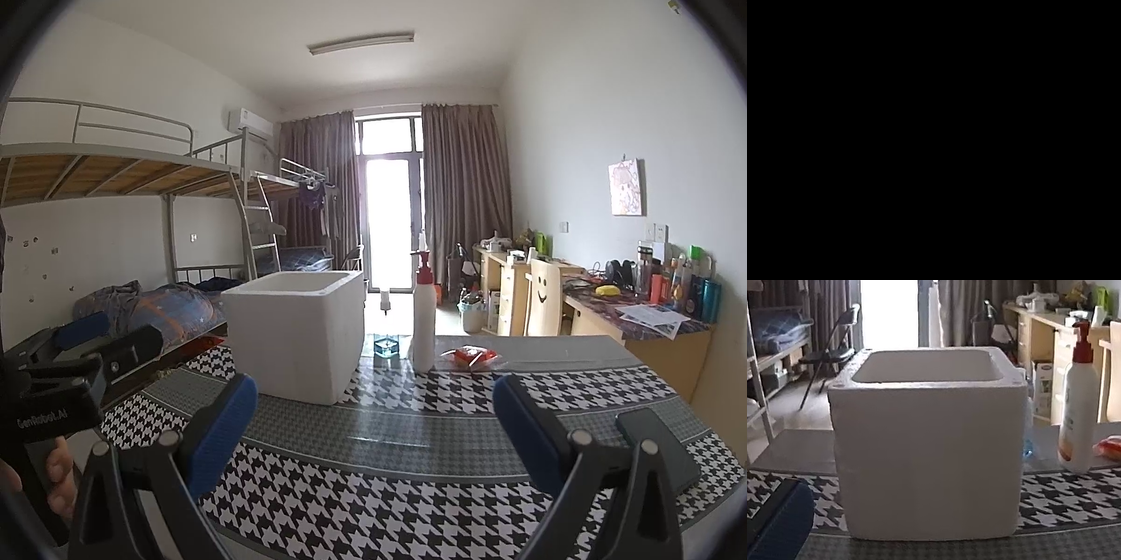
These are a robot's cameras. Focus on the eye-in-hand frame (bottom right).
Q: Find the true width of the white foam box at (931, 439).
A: About 16.8 cm.
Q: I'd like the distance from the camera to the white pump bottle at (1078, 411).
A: Roughly 48.0 cm from the viewpoint.
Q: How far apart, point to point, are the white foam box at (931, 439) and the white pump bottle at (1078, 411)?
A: Straight line: 23.0 cm.
